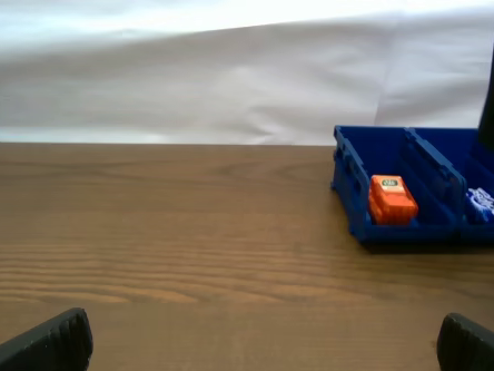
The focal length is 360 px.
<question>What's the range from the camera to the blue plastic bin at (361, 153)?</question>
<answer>I'd estimate 493 millimeters.</answer>
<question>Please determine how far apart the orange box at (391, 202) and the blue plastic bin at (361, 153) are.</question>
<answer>Estimated: 126 millimeters.</answer>
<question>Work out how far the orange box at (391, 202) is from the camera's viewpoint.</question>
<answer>About 387 millimeters.</answer>
